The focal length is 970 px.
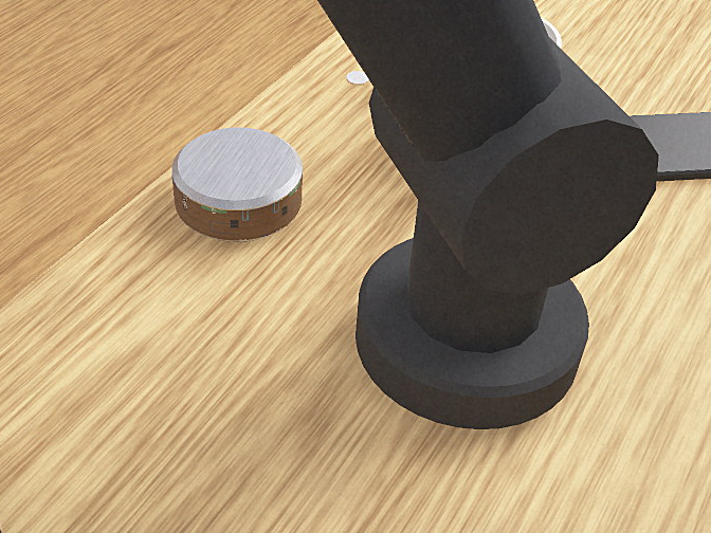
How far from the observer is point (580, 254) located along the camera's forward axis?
0.464 metres

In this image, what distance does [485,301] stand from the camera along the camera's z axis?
19.50 inches

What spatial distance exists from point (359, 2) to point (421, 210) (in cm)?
15.8

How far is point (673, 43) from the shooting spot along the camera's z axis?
0.832 m

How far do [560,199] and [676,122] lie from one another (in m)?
0.346

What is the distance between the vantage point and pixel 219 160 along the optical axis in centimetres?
62.9

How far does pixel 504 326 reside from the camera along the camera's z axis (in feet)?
1.671

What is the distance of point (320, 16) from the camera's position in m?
2.647

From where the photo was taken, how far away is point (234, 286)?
1.957 feet

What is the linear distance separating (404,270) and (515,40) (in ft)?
0.663

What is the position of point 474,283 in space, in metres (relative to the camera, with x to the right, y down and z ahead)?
(0.059, 0.009, 0.487)

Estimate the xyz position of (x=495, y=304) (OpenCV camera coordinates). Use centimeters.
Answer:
(7.1, 1.9, 49.6)

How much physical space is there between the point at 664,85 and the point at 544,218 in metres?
0.403

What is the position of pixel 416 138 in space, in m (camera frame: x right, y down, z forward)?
(0.027, -0.056, 0.429)

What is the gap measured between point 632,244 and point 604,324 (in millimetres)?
79

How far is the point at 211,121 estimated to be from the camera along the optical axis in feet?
7.457

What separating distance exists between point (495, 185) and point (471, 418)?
0.156 metres

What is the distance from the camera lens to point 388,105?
16.38 inches
